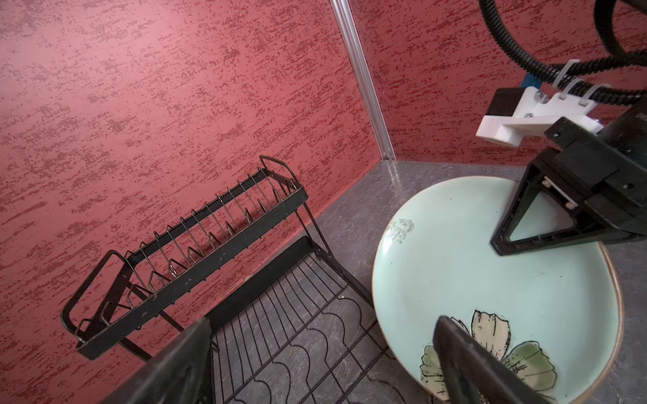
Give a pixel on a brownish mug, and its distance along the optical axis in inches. No brownish mug in view, so I can't say.
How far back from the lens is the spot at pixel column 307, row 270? 20.0 in
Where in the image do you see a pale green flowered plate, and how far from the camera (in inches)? column 490, row 297, 8.0 in
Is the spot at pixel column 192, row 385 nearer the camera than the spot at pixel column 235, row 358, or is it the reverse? the spot at pixel column 192, row 385
